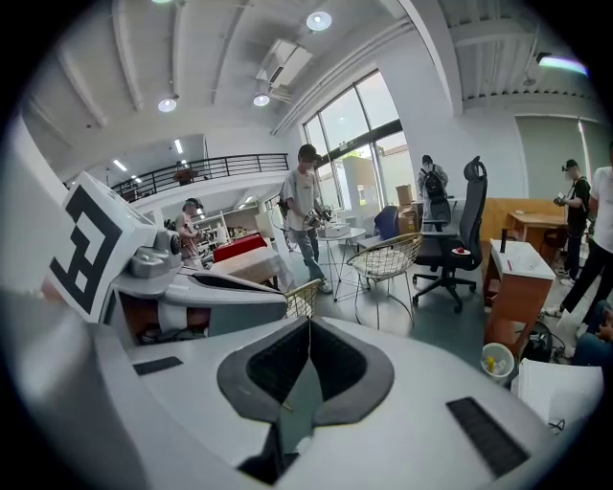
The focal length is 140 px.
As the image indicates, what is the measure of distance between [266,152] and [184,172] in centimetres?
304.0

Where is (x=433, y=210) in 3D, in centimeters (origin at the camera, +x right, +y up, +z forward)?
(209.0, 59.1, 195.1)

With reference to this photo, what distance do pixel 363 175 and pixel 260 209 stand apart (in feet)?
14.86

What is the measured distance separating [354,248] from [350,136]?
3463mm

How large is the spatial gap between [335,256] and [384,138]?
3439mm

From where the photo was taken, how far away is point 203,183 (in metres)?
3.57

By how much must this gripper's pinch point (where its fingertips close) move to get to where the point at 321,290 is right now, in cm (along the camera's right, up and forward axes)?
(15.9, -51.1, 163.7)

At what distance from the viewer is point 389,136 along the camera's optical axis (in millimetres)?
2967

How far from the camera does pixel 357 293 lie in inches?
59.47

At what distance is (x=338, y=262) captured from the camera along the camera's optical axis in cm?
245.6

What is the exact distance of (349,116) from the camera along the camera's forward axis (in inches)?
134.82

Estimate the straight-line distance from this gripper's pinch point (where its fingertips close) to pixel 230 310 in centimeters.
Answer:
5.3

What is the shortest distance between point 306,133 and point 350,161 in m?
3.32

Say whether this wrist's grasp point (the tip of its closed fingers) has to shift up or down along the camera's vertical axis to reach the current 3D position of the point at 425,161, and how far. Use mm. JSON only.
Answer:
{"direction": "up", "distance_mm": 1467}

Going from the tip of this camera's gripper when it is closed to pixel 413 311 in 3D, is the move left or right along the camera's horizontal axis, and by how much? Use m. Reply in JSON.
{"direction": "right", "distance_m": 0.902}

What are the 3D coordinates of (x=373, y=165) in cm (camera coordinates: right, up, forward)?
(168.8, 211.7, 334.4)

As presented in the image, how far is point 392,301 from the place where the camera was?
122.4 cm

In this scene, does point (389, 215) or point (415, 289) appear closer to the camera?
point (415, 289)

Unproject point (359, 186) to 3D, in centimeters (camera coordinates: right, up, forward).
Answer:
(110.8, 129.6, 294.1)

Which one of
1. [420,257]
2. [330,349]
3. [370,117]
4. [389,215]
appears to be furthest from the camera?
[370,117]

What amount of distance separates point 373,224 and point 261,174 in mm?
3994

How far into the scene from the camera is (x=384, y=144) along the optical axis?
3.19 metres

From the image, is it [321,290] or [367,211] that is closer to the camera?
[321,290]

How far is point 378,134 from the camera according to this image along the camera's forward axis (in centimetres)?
307.0

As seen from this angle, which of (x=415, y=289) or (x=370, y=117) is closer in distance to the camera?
(x=415, y=289)

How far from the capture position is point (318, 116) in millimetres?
4114

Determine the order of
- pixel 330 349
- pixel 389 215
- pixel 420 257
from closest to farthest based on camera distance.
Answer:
pixel 330 349 → pixel 420 257 → pixel 389 215
